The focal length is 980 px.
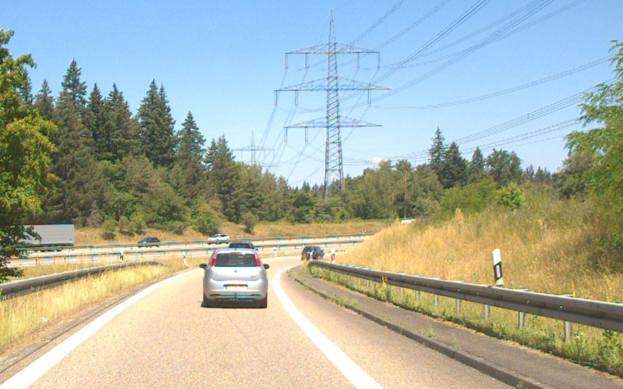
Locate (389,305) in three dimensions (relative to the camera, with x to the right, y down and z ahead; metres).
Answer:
(1.92, 2.62, 24.26)

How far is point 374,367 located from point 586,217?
18.0m

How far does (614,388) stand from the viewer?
10.3m

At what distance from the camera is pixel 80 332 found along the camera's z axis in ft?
55.6

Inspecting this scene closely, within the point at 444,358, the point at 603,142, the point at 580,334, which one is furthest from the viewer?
the point at 603,142

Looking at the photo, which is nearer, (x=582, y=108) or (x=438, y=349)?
(x=438, y=349)

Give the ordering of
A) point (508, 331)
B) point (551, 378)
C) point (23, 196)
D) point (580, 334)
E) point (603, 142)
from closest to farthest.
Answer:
point (551, 378), point (580, 334), point (508, 331), point (603, 142), point (23, 196)

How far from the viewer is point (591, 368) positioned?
11.8 metres

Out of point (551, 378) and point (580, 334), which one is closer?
point (551, 378)

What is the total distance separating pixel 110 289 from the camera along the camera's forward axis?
1159 inches

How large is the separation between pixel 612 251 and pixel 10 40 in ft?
56.0

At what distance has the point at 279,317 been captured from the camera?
21559 millimetres

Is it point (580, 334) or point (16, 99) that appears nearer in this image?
point (580, 334)

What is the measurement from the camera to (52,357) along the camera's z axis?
518 inches

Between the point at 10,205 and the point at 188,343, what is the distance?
511 inches

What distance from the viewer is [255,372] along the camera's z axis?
1200cm

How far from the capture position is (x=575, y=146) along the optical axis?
69.1 ft

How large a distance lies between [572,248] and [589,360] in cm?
1336

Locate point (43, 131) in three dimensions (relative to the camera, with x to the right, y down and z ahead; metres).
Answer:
(-7.84, -1.78, 28.23)

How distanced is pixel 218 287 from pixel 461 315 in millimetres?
7142

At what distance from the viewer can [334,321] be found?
20796 mm

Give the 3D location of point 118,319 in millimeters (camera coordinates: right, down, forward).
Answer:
(-4093, 2514, 20445)

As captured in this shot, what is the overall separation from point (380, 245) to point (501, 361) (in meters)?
41.1
